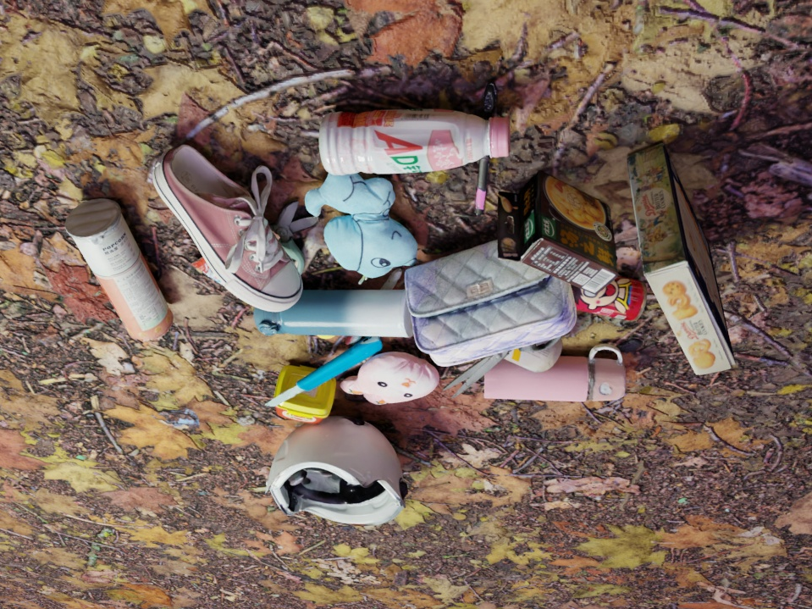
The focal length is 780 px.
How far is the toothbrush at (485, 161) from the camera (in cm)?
86.3
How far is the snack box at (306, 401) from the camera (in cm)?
123.1
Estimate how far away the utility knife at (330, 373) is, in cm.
115.8
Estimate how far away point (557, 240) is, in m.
0.84
